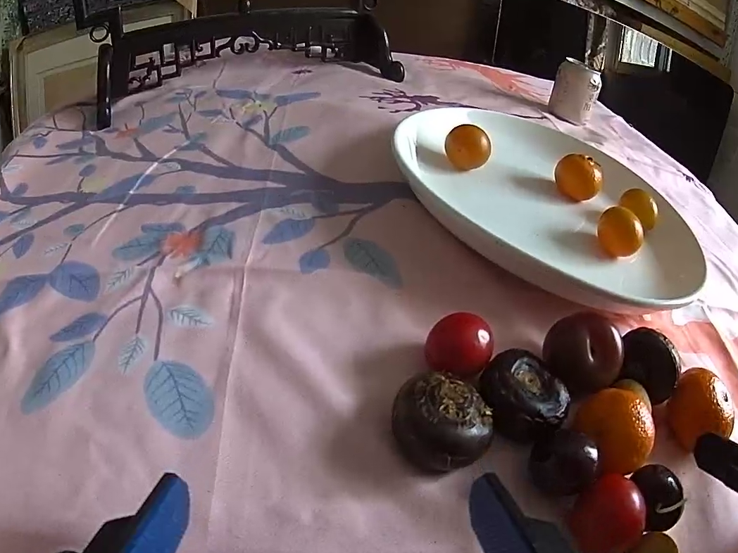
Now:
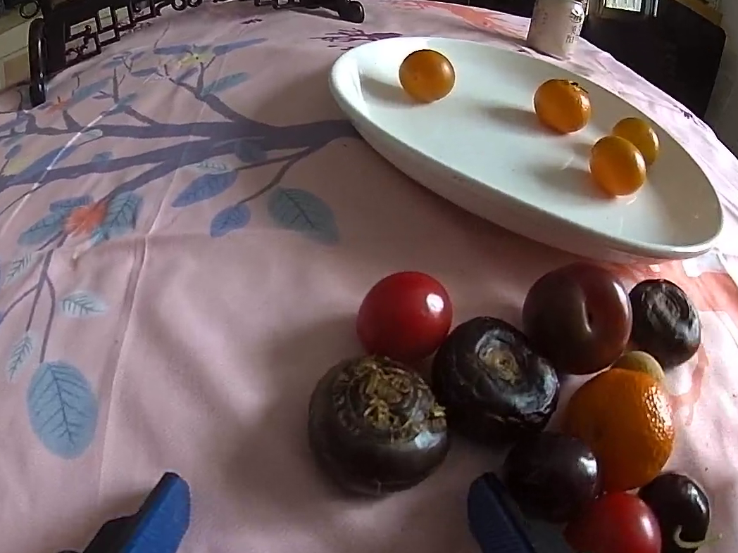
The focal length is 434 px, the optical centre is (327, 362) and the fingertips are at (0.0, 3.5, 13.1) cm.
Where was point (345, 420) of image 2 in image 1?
[427, 412]
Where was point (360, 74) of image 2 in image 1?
[416, 143]
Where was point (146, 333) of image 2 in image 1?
[254, 345]
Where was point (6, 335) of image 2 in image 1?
[114, 335]
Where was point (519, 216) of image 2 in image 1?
[540, 273]
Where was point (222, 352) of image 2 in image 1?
[320, 364]
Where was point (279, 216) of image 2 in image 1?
[354, 261]
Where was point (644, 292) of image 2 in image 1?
[636, 337]
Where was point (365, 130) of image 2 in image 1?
[422, 194]
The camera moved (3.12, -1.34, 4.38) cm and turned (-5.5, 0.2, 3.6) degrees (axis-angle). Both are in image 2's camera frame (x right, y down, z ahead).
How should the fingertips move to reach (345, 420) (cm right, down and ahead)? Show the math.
Match in image 1: (427, 412)
Lens distortion: small
With the camera's turn undone = (427, 412) rotated by (5.5, -0.2, -3.6) degrees = (426, 364)
Shift in x = 426 - 345 = 81 px
Pixels from centre = 426 - 327 = 99 px
Depth = (focal length · move right - pixels from centre · move ahead) / shift = (434 · 3.12 - 99 · 4.38) / 81 = (1354.08 - 433.62) / 81 = 920.46 / 81 = 11.4 cm
Right of the camera = (x - centre x) · depth / focal length = (345 - 327) · 11.4 / 434 = 0.5 cm
Down from the camera = (y - centre y) · depth / focal length = (420 - 362) · 11.4 / 434 = 1.5 cm
From the fingertips = (right, down, depth) - fingertips = (0.5, 1.5, 11.4) - (0.0, 3.5, 13.1) = (0.5, -2.0, -1.7) cm
Would closing now pinch that exact spot? no
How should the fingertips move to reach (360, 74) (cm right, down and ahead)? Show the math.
Match in image 1: (416, 143)
Lens distortion: too large to triangulate
Depth by eye ≈ 23.1 cm
Right of the camera ≈ 2.1 cm
Down from the camera ≈ -18.3 cm
From the fingertips = (right, down, depth) - fingertips = (2.1, -18.3, 23.1) - (0.0, 3.5, 13.1) = (2.1, -21.8, 10.0) cm
Would closing now pinch that exact spot? no
